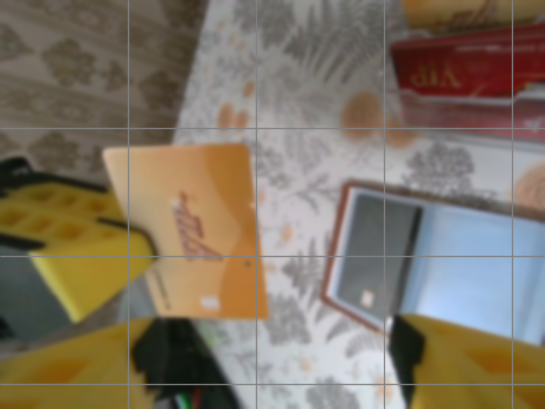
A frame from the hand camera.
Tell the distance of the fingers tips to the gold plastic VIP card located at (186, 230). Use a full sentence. The distance separating the gold plastic VIP card located at (186, 230) from the fingertips is 5.8 cm.
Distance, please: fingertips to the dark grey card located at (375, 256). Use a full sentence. The dark grey card located at (375, 256) is located 16.7 cm from the end effector's fingertips.
